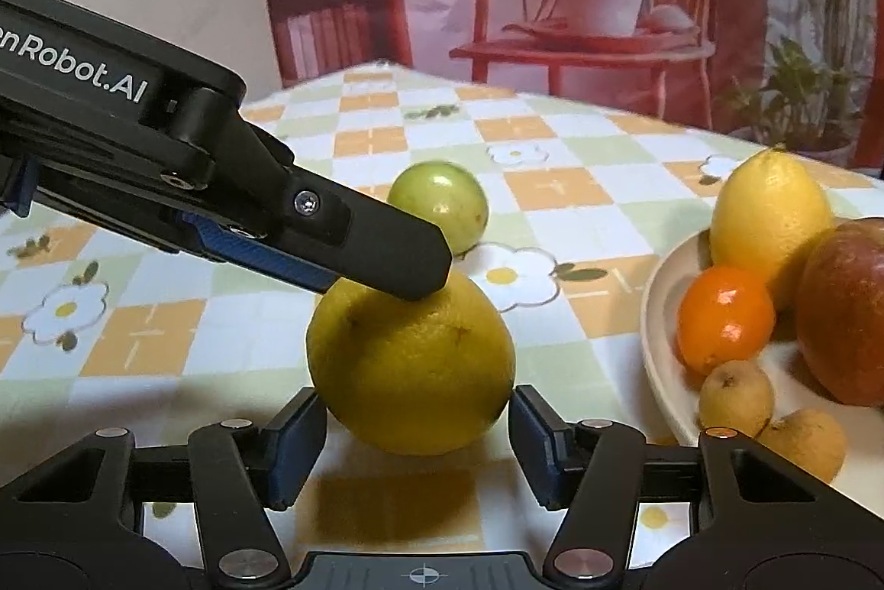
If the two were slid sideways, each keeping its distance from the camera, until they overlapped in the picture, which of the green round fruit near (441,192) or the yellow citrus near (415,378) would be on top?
The yellow citrus.
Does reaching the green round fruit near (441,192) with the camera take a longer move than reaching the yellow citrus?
Yes.
